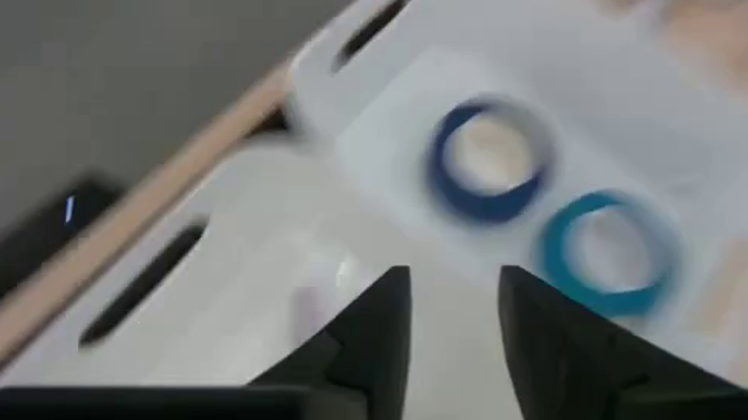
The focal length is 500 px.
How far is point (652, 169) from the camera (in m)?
0.271
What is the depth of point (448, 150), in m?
0.242
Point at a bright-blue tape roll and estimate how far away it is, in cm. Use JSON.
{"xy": [632, 302], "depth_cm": 22.8}
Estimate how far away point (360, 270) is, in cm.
24.0
